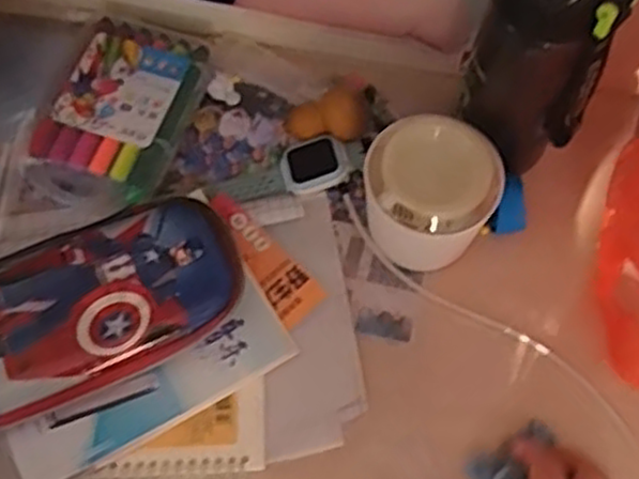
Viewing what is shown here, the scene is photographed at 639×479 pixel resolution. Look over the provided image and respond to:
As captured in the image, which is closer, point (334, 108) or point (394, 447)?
point (394, 447)

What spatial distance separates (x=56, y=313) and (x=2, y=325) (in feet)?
0.111

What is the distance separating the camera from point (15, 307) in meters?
0.514

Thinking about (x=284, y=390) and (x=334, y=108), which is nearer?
(x=284, y=390)

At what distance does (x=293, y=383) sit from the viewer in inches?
20.99

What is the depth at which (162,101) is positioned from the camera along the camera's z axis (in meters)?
0.591

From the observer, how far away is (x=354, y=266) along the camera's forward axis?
57.3 cm

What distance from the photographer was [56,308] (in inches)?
20.24

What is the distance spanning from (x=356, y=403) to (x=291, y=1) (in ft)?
0.977

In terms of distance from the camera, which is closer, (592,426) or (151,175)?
(592,426)

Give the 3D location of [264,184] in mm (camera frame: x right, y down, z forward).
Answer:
(-41, -41, 595)

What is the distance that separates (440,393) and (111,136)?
0.982ft

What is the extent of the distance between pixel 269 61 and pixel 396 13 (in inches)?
4.47

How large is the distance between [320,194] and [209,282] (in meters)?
0.119

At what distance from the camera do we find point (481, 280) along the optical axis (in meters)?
0.574

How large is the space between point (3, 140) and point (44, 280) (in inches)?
5.24

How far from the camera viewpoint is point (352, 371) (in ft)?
1.775

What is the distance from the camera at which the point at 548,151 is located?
602mm

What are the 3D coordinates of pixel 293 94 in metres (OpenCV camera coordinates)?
(-0.020, -0.114, 0.625)

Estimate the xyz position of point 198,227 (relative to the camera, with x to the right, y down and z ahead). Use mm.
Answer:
(-81, -8, 532)

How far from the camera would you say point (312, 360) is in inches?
21.19
